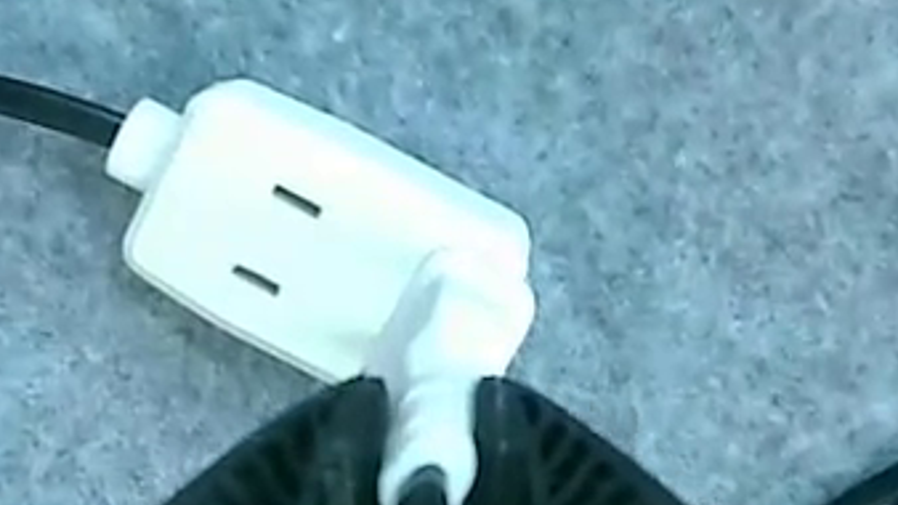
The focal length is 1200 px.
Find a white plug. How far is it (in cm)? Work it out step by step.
Position in the image: (280, 224)
Opposite edges: (251, 341), (361, 131)
Apparent span = sqrt((361 - 251)**2 + (341 - 131)**2) = 237 px
Actual span ~ 3.1 cm
Depth = focal length * actual span / apparent span = 1200 * 3.1 / 237 = 15.7 cm
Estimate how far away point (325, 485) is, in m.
0.110
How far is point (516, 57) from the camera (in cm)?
16.4
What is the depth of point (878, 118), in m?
0.164
